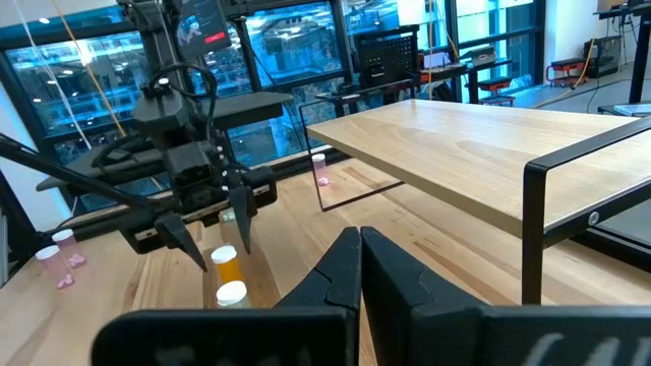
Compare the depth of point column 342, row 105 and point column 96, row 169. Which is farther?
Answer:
Point column 342, row 105
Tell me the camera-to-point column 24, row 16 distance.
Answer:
249cm
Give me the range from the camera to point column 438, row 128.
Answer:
35cm
